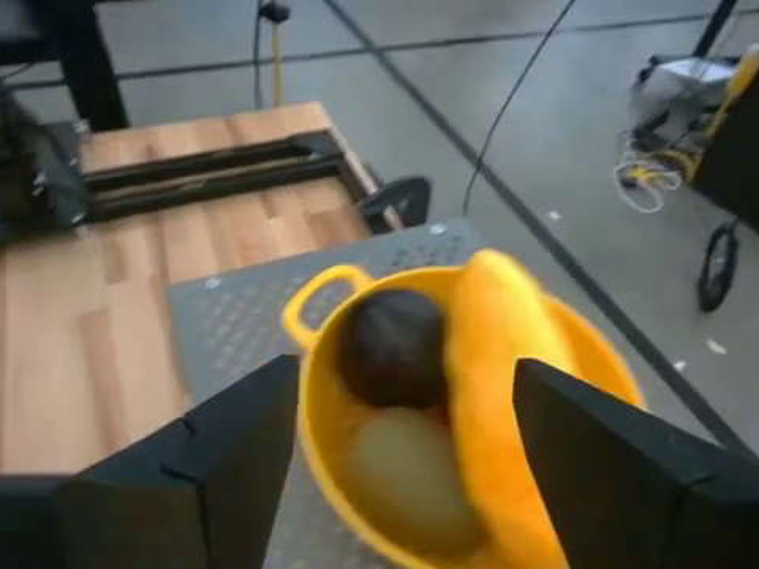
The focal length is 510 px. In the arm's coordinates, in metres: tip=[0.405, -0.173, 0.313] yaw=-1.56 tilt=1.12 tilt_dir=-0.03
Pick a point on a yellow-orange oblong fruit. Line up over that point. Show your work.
Yellow-orange oblong fruit: at (492, 372)
Where the gripper would land: (375, 533)
Offset right in the image ≈ 0.038 m
Offset up in the image ≈ 0.044 m
Image right, in the arm's axes = (cos(yaw), sin(yaw)) = (cos(-1.56), sin(-1.56)) = (0.011, -1.000)
Image up, in the arm's axes = (-sin(yaw), cos(yaw)) = (1.000, 0.011)
Move = offset right · image right + offset up · image up = 0.038 · (0.011, -1.000) + 0.044 · (1.000, 0.011) = (0.044, -0.038) m
Goal = tip + move = (0.405, -0.173) + (0.044, -0.038) = (0.449, -0.211) m
Distance to move = √(0.044² + (-0.038)²) = 0.058 m
Lined up to begin with (within 0.02 m)? 0.058 ≥ 0.02, so no
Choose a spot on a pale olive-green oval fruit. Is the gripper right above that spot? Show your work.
Pale olive-green oval fruit: at (413, 459)
Where the gripper would land: (375, 533)
Offset right in the image ≈ 0.016 m
Offset up in the image ≈ 0.031 m
Image right, in the arm's axes = (cos(yaw), sin(yaw)) = (cos(-1.56), sin(-1.56)) = (0.011, -1.000)
Image up, in the arm's axes = (-sin(yaw), cos(yaw)) = (1.000, 0.011)
Move = offset right · image right + offset up · image up = 0.016 · (0.011, -1.000) + 0.031 · (1.000, 0.011) = (0.031, -0.016) m
Goal = tip + move = (0.405, -0.173) + (0.031, -0.016) = (0.436, -0.189) m
Distance to move = √(0.031² + (-0.016)²) = 0.035 m
Lined up (within 0.02 m)? 0.035 ≥ 0.02, so no
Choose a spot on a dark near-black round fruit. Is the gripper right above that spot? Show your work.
Dark near-black round fruit: at (394, 351)
Where the gripper would land: (375, 533)
Offset right in the image ≈ 0.008 m
Offset up in the image ≈ 0.072 m
Image right, in the arm's axes = (cos(yaw), sin(yaw)) = (cos(-1.56), sin(-1.56)) = (0.011, -1.000)
Image up, in the arm's axes = (-sin(yaw), cos(yaw)) = (1.000, 0.011)
Move = offset right · image right + offset up · image up = 0.008 · (0.011, -1.000) + 0.072 · (1.000, 0.011) = (0.072, -0.007) m
Goal = tip + move = (0.405, -0.173) + (0.072, -0.007) = (0.477, -0.180) m
Distance to move = √(0.072² + (-0.007)²) = 0.072 m
Lined up (within 0.02 m)? 0.072 ≥ 0.02, so no
